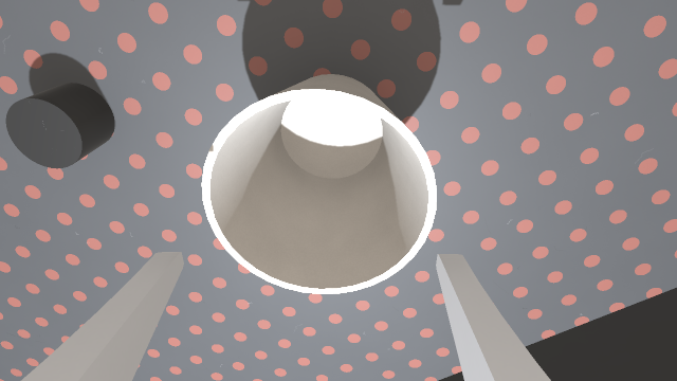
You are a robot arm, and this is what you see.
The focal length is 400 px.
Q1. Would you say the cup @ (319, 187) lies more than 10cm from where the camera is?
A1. Yes.

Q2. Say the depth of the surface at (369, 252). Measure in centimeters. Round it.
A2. ~17cm.

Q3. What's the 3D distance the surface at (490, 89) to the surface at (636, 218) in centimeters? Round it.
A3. ~12cm.

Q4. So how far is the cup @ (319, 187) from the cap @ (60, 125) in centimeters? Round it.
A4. ~13cm.

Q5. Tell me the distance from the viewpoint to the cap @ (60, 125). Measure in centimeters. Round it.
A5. ~19cm.

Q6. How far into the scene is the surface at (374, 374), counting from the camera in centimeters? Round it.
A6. ~31cm.

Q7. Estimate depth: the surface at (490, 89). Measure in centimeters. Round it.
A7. ~20cm.

